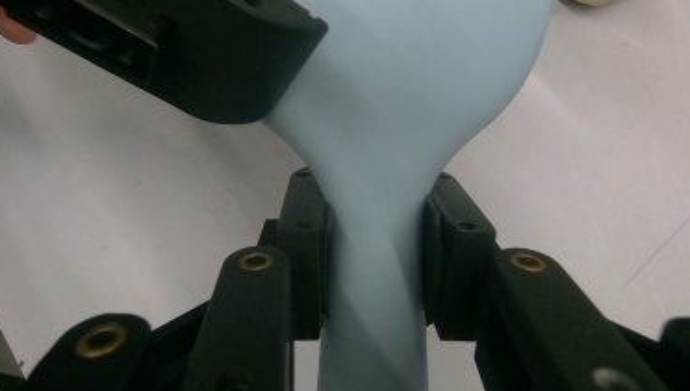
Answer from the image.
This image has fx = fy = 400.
* **depth diff the point at (63,243) - the point at (396,315):** 72 millimetres.
* **the point at (190,225) z distance from camera:** 168 millimetres.
* **deeper object, the point at (457,58) vs the point at (664,184):** The point at (664,184).
* **less depth (the point at (663,236) vs the point at (433,273)):** The point at (433,273).
* **the point at (63,243)–the point at (663,236) distance:** 259 millimetres.
